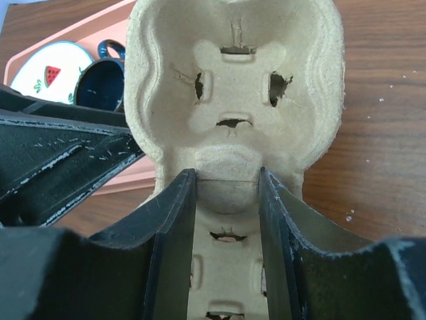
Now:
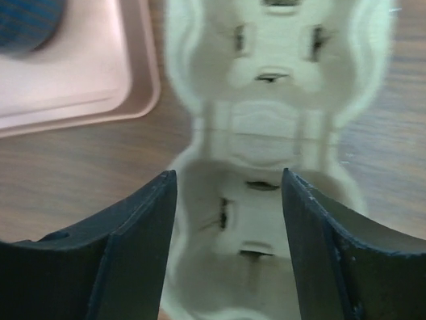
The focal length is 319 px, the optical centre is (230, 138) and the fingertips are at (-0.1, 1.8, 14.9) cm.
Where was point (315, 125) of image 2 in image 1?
[279, 167]
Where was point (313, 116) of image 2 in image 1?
[276, 159]
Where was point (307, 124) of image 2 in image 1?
[271, 167]
